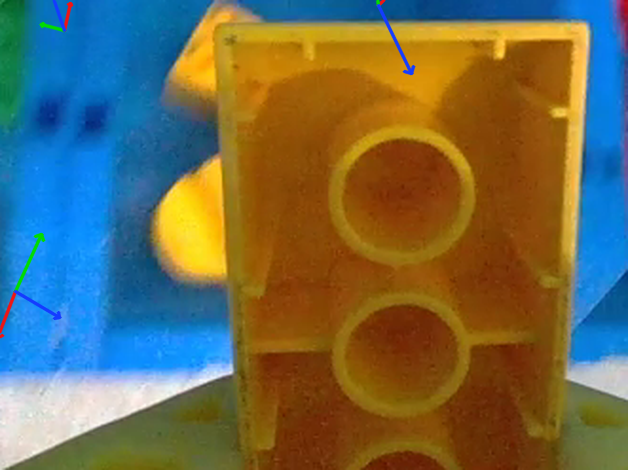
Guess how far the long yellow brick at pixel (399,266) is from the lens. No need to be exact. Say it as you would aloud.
Three inches.
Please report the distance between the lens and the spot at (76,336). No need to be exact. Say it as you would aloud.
Eight inches.
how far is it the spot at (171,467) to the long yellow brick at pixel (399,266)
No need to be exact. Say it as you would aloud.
One inch.
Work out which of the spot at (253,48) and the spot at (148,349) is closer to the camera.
The spot at (253,48).
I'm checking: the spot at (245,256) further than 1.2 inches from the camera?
Yes.
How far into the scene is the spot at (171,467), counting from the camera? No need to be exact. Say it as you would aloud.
Three inches.
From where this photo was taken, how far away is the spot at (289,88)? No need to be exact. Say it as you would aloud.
Three inches.
